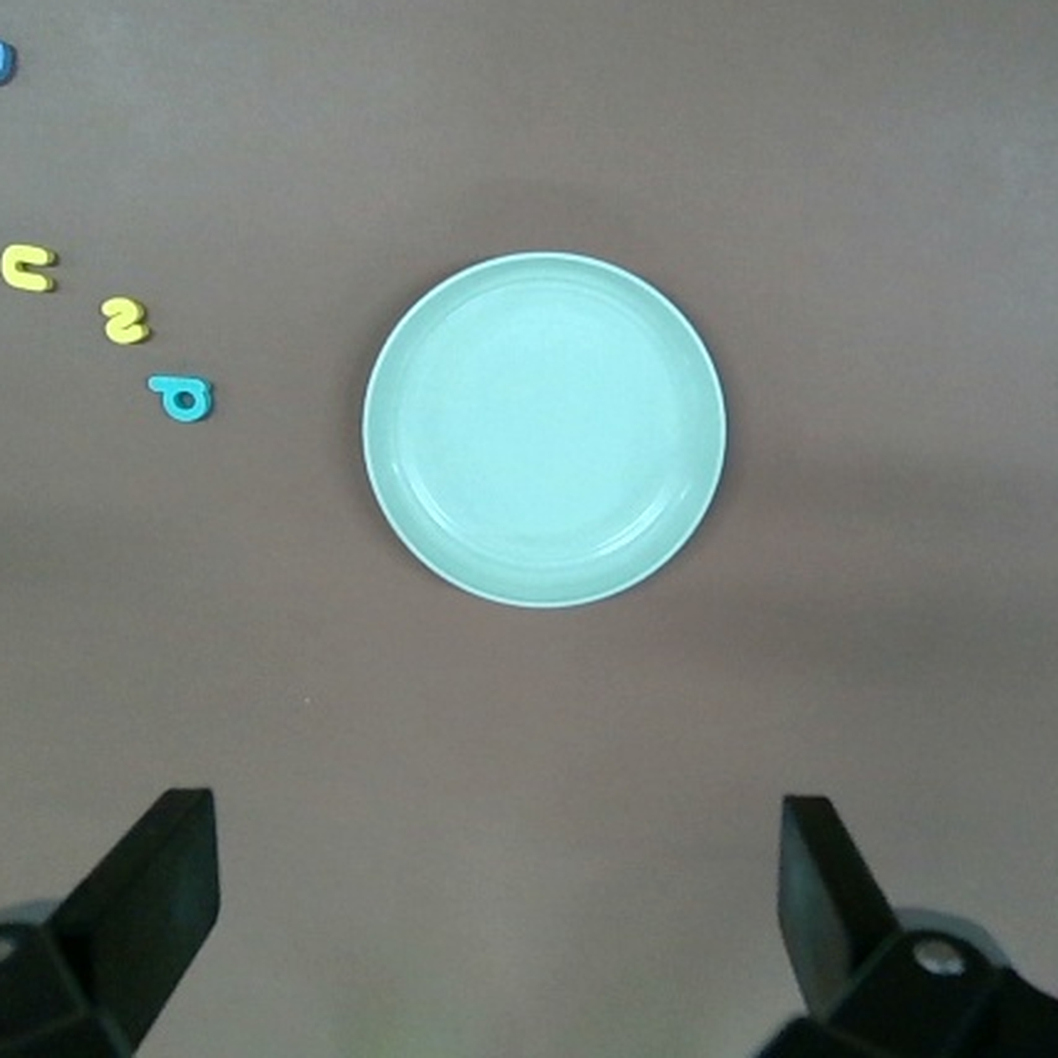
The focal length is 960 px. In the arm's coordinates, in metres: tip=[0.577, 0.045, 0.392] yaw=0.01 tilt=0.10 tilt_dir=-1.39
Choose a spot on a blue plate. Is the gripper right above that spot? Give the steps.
Blue plate: pixel (546, 402)
Where the gripper would land: (533, 430)
Offset right in the picture ≈ 0.007 m
Offset up in the picture ≈ 0.016 m
Picture right, in the arm's axes = (cos(yaw), sin(yaw)) = (cos(0.01), sin(0.01)) = (1.000, 0.010)
Picture up, in the arm's axes = (-sin(yaw), cos(yaw)) = (-0.010, 1.000)
Move = offset right · picture right + offset up · picture up = 0.007 · (1.000, 0.010) + 0.016 · (-0.010, 1.000) = (0.007, 0.016) m
Goal = tip + move = (0.577, 0.045) + (0.007, 0.016) = (0.584, 0.061) m
Length of the move = √(0.007² + 0.016²) = 0.017 m
Lined up (within 0.02 m)? 0.017 < 0.02, so yes
